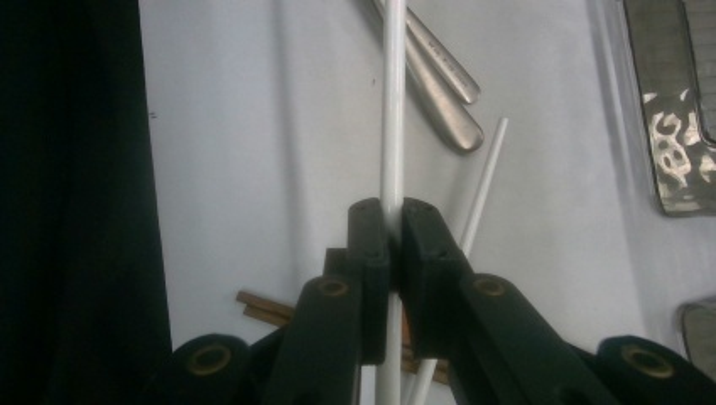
Input: What's the distance to the surface at column 97, row 370 from the camera position? No need to be exact. Tell me briefly.
Output: I'd say 19 centimetres.
Input: depth from camera for the surface at column 667, row 105
No need to be exact. Tell me briefly.
Output: It's about 19 centimetres away.
Input: Which is at less depth: the surface at column 561, row 66 or the surface at column 230, row 21? Tell me briefly.
Output: The surface at column 230, row 21 is nearer.
Input: Okay, the surface at column 320, row 134 versus the surface at column 573, row 53: which one's closer to the camera? Tell me briefly.
Output: The surface at column 320, row 134 is closest.
Input: Give me the depth of the surface at column 195, row 174. No need to be exact. Tell me briefly.
Output: That's 16 centimetres.
Input: Tell me the distance between the surface at column 320, row 134 and the surface at column 97, row 370. No need to be exact. Tell me briefly.
Output: I get 17 centimetres.
